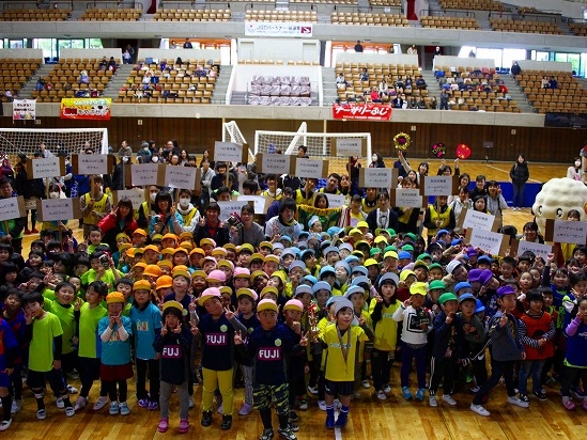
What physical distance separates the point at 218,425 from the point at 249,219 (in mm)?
3658

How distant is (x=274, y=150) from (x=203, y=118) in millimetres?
14256

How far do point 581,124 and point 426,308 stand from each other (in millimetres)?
25911

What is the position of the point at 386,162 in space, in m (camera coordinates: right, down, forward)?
(3.79, -2.33, 29.21)

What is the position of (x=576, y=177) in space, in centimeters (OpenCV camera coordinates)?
(729, -109, 1823)

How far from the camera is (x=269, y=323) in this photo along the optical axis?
686 cm

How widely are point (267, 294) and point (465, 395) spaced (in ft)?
8.99

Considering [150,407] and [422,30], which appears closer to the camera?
[150,407]

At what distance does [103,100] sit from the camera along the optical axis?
97.9 ft

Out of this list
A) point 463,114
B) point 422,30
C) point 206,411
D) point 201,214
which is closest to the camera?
point 206,411

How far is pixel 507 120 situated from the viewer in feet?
101

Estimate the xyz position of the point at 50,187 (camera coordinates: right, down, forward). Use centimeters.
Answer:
(-448, -60, 1354)

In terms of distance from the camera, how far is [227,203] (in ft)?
36.4

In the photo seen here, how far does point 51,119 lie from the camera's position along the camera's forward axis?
32.4m

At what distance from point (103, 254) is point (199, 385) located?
186 cm

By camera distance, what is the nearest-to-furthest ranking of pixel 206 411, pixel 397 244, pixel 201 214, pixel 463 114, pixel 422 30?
1. pixel 206 411
2. pixel 397 244
3. pixel 201 214
4. pixel 463 114
5. pixel 422 30

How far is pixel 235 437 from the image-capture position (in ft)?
23.4

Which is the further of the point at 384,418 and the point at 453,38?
the point at 453,38

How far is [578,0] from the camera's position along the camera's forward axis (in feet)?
134

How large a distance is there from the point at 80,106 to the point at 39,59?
22.7ft

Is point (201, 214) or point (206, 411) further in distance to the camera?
point (201, 214)

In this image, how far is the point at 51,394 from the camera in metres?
8.15

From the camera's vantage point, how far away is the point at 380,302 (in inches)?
307
